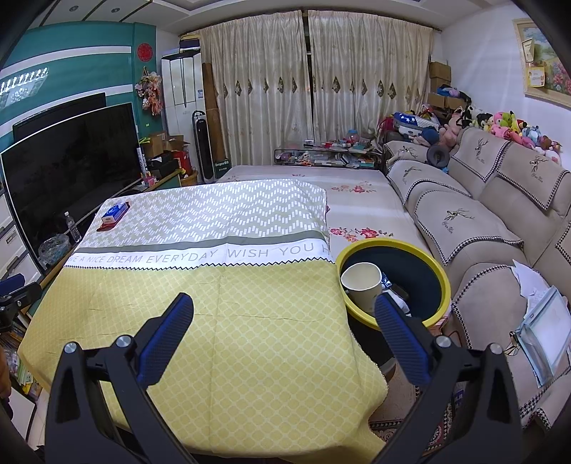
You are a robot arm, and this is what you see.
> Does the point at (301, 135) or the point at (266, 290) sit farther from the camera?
The point at (301, 135).
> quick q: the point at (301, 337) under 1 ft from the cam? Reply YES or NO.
YES.
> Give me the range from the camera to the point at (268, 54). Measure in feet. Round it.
7 ft.
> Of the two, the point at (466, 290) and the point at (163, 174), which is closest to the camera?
The point at (466, 290).
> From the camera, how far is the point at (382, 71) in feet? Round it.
6 ft.
